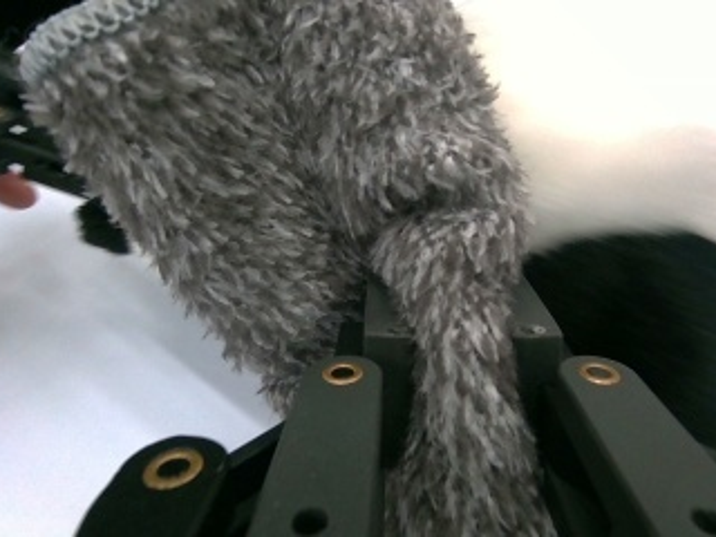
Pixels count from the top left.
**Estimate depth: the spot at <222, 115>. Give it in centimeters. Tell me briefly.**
About 8.8 cm.

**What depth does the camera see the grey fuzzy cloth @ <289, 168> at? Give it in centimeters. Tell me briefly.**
Around 9.1 cm.

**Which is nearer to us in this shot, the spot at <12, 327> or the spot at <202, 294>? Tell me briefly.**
That's the spot at <202, 294>.

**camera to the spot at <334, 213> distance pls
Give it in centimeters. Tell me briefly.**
Roughly 9.2 cm from the viewpoint.

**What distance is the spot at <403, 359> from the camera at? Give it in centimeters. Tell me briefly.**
7.6 cm or so.

